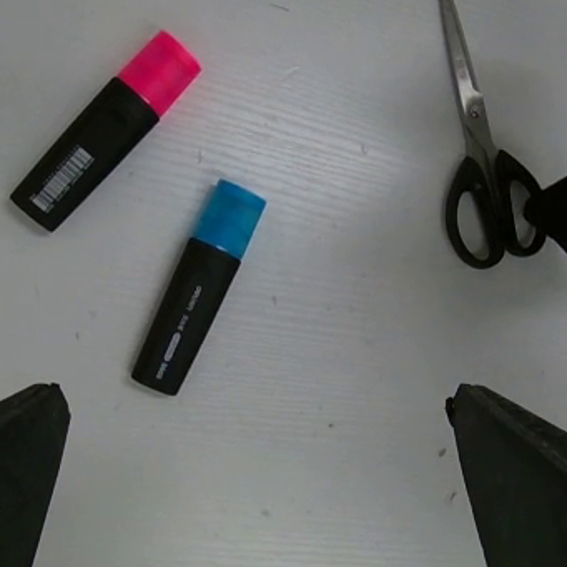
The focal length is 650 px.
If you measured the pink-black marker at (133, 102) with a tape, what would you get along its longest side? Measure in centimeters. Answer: ~10.4 centimetres
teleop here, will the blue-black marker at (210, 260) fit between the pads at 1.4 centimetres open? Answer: nope
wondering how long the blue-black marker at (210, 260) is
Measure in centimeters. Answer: ~10.4 centimetres
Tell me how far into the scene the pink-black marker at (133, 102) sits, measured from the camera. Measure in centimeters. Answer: ~29.1 centimetres
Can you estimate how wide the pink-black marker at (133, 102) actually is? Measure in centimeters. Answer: ~2.5 centimetres
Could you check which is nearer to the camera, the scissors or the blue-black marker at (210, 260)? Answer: the blue-black marker
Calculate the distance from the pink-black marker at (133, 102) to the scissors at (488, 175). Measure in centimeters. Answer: ~19.5 centimetres
